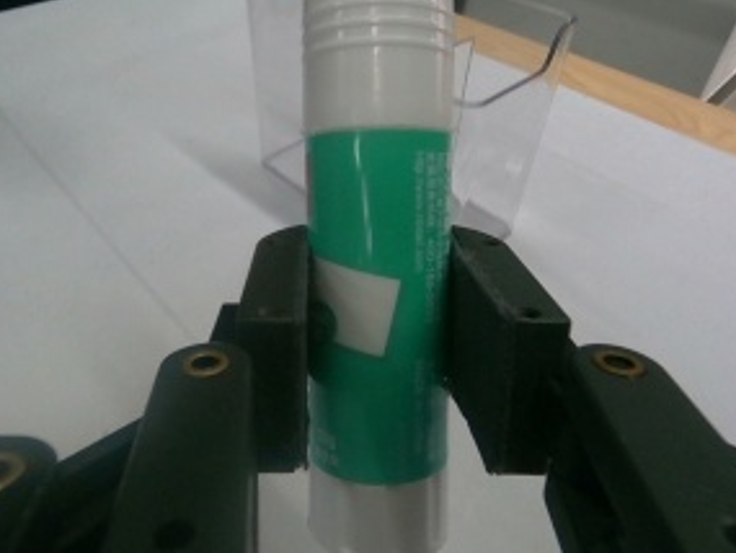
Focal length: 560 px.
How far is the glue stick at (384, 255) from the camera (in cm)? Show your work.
Physical size ≈ 2.2 cm
Edge pixels: (313, 255), (448, 255)
Size in the image = 448 - 313 = 135 px
Depth = focal length * physical size / size in the image = 560 * 2.2 / 135 = 9.1 cm
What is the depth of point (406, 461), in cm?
9.2
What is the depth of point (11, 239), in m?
0.262
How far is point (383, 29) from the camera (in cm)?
8.7
